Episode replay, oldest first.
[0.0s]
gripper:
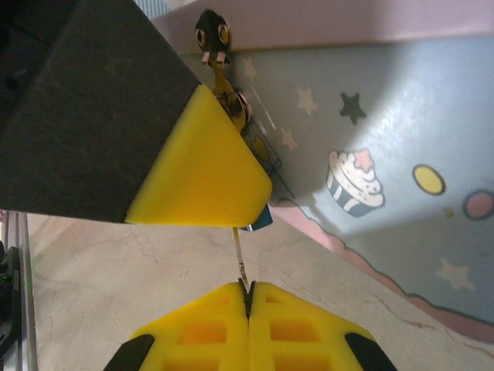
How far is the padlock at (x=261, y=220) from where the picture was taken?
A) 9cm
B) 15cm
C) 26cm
A
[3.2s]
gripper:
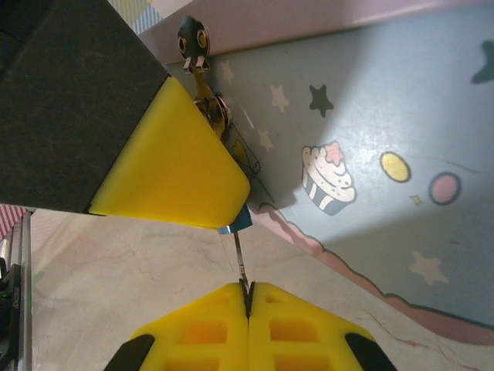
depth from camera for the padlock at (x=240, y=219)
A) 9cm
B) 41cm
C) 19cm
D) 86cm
A
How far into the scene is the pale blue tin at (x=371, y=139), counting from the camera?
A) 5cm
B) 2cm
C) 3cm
A
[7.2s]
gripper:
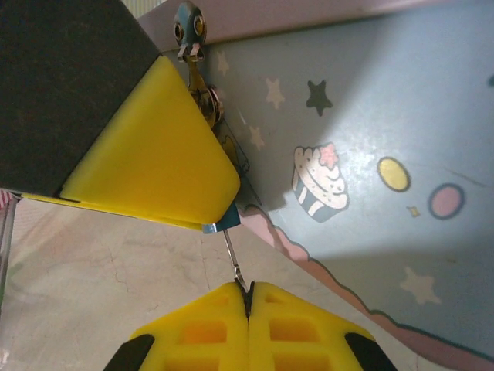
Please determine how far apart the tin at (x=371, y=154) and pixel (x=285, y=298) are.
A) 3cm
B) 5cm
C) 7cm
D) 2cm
B
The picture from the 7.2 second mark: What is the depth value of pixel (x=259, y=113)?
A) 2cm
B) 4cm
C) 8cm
C
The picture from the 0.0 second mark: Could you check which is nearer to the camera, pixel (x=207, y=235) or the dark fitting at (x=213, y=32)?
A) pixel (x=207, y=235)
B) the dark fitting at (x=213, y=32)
B
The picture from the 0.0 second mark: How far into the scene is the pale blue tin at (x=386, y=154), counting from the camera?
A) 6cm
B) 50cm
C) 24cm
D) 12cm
A
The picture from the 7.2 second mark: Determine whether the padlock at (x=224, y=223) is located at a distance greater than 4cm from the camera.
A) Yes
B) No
A
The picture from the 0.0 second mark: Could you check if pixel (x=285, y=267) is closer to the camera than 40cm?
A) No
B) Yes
B
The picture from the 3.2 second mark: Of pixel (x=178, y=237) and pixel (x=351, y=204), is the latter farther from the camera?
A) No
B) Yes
A
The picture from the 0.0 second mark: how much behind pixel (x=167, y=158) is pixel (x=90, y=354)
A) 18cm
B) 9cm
A
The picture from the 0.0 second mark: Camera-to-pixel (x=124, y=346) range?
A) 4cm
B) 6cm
B
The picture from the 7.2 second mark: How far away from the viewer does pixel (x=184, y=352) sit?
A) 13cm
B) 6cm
B
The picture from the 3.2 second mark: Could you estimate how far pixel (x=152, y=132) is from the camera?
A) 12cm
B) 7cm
B
